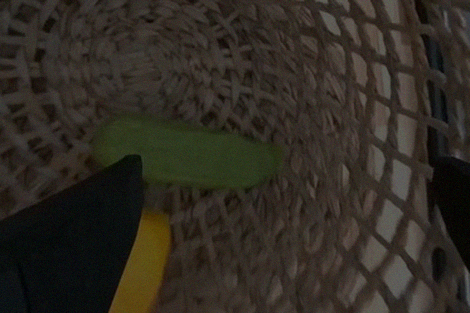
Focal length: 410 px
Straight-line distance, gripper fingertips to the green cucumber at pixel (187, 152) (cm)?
16.5 centimeters
